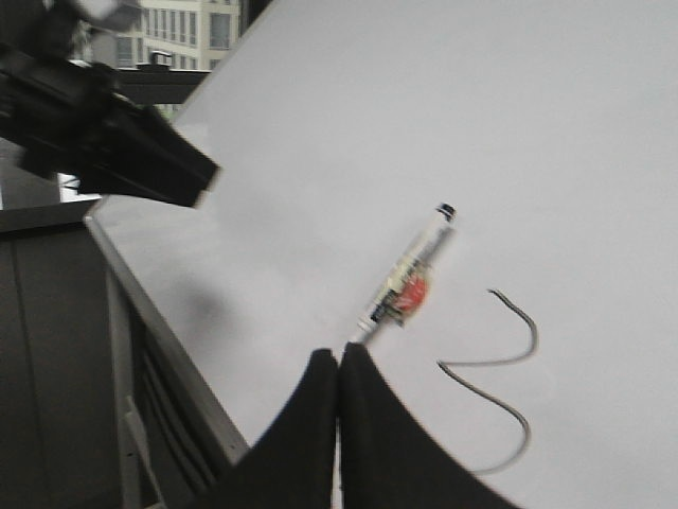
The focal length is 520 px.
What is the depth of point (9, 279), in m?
0.884
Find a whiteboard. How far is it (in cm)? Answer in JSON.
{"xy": [354, 116], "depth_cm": 57.1}
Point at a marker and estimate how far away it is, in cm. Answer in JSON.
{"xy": [400, 294], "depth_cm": 39.6}
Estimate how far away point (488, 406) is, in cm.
33.6
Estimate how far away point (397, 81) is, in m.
0.556
